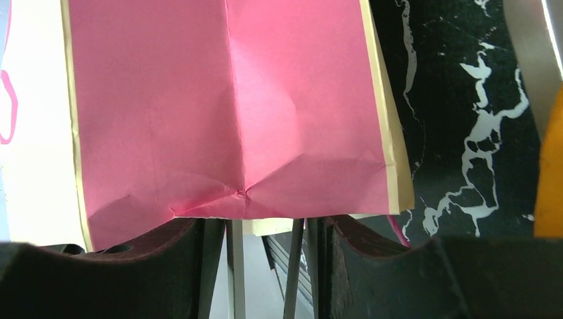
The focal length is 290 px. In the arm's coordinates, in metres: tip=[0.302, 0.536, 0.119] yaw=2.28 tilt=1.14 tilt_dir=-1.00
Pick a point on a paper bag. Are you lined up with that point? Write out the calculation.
Paper bag: pixel (206, 107)
Where the gripper would land if it went straight down: (405, 145)
Offset right in the image ≈ -0.006 m
Offset up in the image ≈ 0.055 m
Image right, in the arm's axes = (cos(yaw), sin(yaw)) = (cos(2.28), sin(2.28)) = (-0.651, 0.759)
Image up, in the arm's axes = (-sin(yaw), cos(yaw)) = (-0.759, -0.651)
Move = offset right × image right + offset up × image up = -0.006 × (-0.651, 0.759) + 0.055 × (-0.759, -0.651) = (-0.038, -0.040) m
Target = tip + move = (0.302, 0.536) + (-0.038, -0.040) = (0.264, 0.496) m
Distance to move = √((-0.038)² + (-0.040)²) = 0.055 m
Lined up (within 0.02 m)? 0.055 ≥ 0.02, so no
